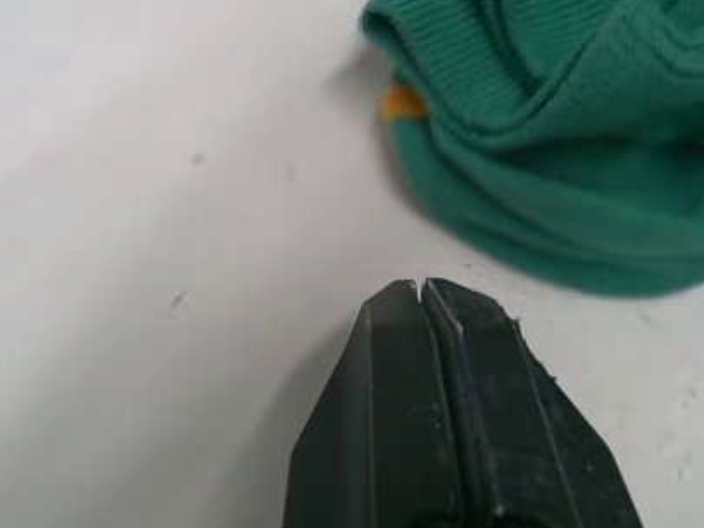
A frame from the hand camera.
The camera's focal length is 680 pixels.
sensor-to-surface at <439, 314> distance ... 7.7 cm
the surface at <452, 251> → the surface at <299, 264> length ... 2.5 cm
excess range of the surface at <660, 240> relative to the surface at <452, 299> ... 2.7 cm
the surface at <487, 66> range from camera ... 10.5 cm
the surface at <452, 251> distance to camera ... 11.1 cm
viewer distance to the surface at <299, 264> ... 10.8 cm
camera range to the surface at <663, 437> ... 11.1 cm
